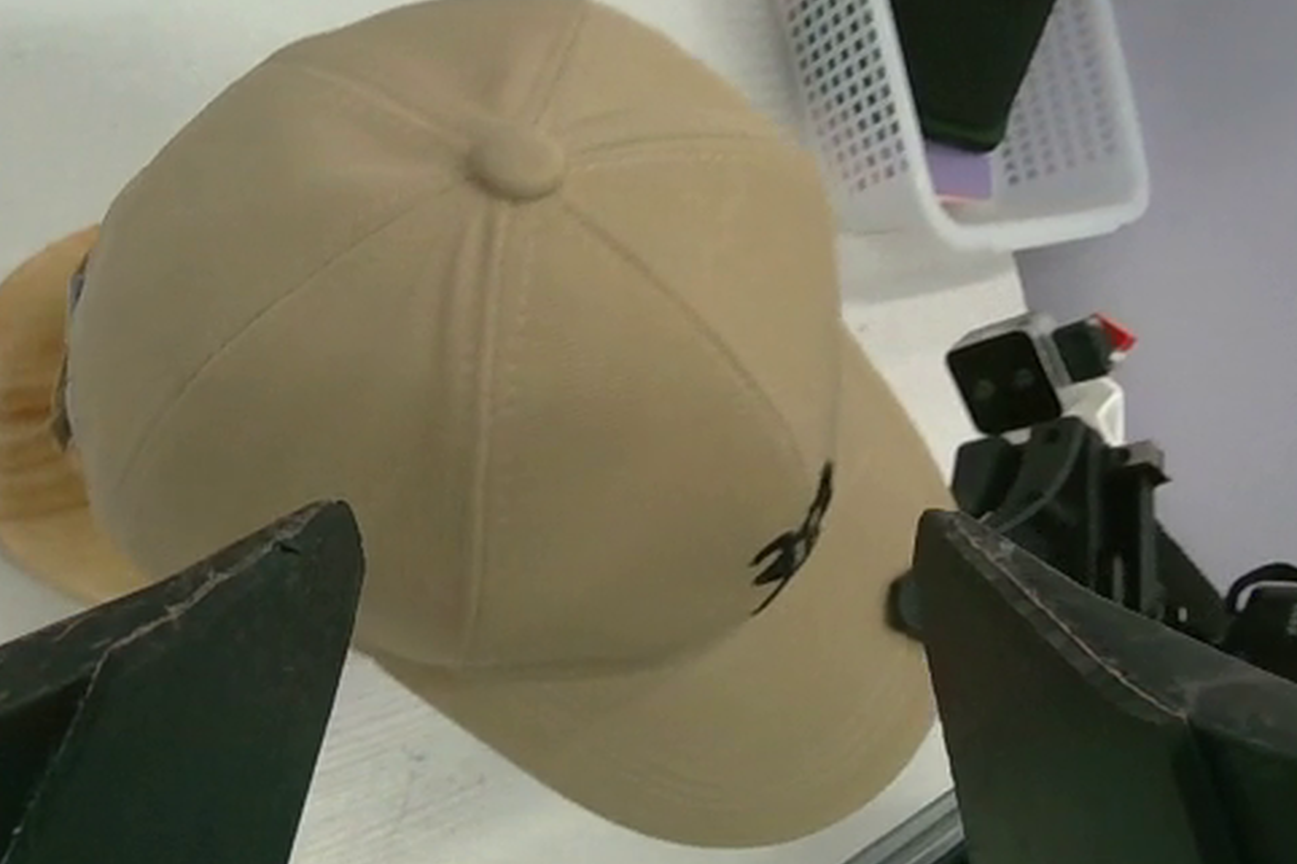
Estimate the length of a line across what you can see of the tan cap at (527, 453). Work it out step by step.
Real size ≈ 16.4 cm
Edge pixels: (403, 683), (727, 87)
Size in the image = sqrt((727 - 403)^2 + (683 - 87)^2) = 678 px
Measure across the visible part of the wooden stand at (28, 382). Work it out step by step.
Real size ≈ 11.2 cm
Edge pixels: (13, 272), (57, 587)
Size in the image = sqrt((57 - 13)^2 + (587 - 272)^2) = 318 px
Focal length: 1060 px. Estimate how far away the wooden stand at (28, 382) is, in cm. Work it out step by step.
Depth = focal length * real size / size in the image = 1060 * 11.2 / 318 = 37.3 cm
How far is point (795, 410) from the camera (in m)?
0.220
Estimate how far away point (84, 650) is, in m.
0.091
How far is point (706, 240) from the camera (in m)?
0.207
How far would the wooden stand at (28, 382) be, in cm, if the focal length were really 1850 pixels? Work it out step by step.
Depth = focal length * real size / size in the image = 1850 * 11.2 / 318 = 65.2 cm
